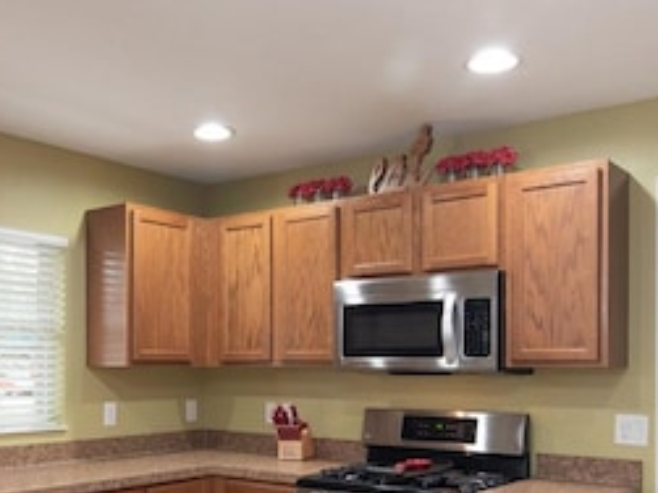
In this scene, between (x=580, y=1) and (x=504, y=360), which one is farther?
(x=504, y=360)

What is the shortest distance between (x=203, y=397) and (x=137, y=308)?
95cm

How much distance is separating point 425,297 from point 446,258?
0.18 m

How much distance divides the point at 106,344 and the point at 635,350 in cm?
239

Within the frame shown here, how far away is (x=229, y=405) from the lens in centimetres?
453

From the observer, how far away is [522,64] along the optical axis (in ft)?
9.98

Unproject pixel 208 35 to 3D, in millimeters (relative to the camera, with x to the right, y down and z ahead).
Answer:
(-398, -666, 2739)

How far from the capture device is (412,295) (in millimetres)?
3547

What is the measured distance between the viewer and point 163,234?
4.10 m

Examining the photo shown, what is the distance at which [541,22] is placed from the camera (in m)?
2.70

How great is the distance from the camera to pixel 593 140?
3.55m

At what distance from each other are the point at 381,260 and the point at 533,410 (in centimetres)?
92

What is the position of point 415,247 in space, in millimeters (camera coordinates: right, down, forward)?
(365, 22, 3603)

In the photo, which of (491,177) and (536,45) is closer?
(536,45)

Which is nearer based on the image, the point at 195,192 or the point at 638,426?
the point at 638,426

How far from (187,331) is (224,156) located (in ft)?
3.00

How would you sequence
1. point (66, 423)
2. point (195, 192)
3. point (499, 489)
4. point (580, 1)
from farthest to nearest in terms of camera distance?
point (195, 192) → point (66, 423) → point (499, 489) → point (580, 1)

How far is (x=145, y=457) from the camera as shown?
13.5ft

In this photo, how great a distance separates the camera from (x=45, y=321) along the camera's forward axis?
387 centimetres

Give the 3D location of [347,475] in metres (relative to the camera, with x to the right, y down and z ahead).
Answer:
(0.08, 0.99, 3.43)

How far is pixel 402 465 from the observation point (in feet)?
11.7

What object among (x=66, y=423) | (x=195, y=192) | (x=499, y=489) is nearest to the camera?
(x=499, y=489)

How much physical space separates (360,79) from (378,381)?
1.52m
